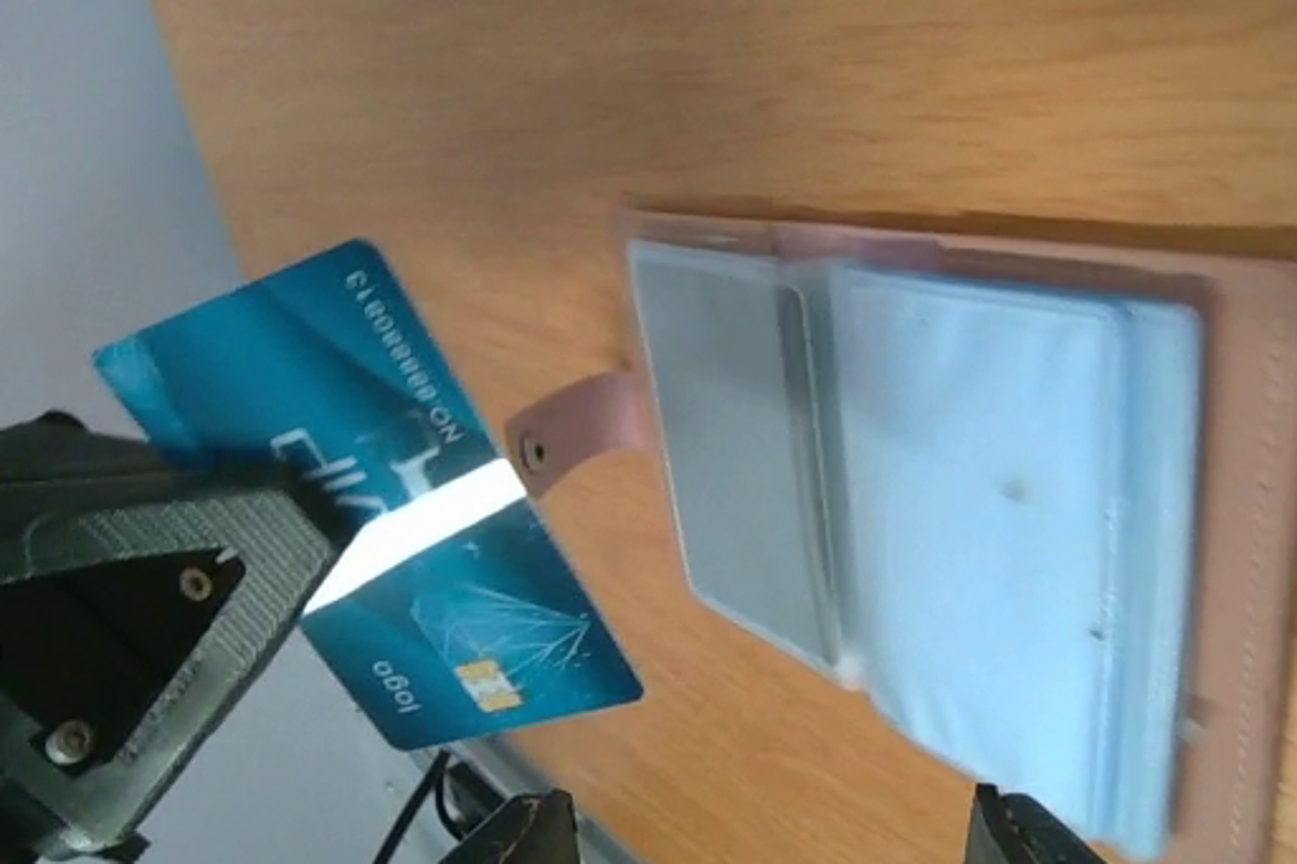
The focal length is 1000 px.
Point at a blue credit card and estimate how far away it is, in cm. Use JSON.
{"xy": [454, 624], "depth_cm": 16.1}
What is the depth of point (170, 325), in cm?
14.3
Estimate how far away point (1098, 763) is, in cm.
16.7
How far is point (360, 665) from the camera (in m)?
0.169
